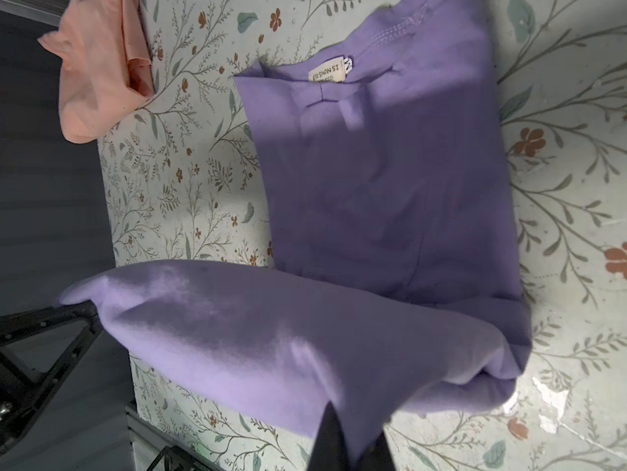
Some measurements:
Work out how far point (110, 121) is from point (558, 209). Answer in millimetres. 593 millimetres
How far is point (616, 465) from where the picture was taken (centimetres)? 16.1 centimetres
